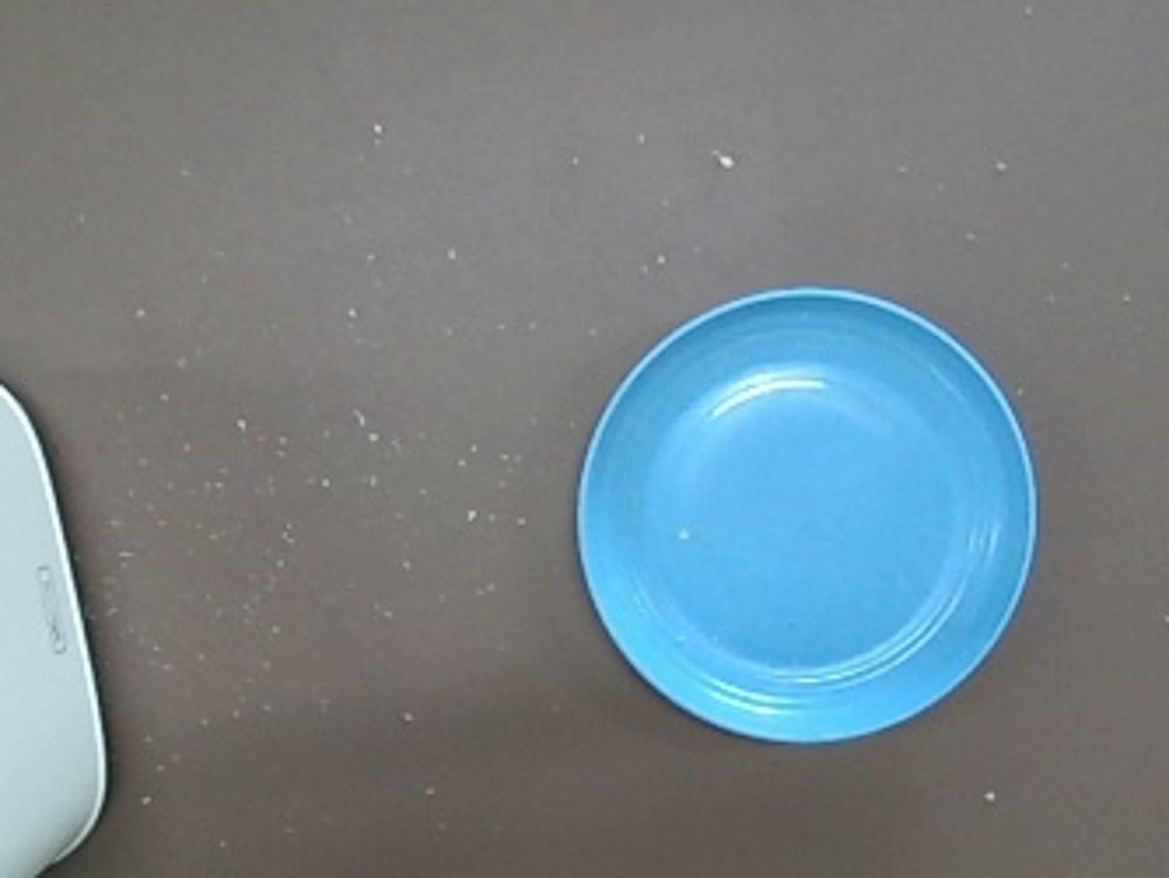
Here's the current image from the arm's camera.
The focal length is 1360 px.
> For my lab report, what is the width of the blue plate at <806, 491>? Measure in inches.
7.8 inches or so.
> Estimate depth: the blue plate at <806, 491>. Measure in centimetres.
60.2 centimetres, roughly.
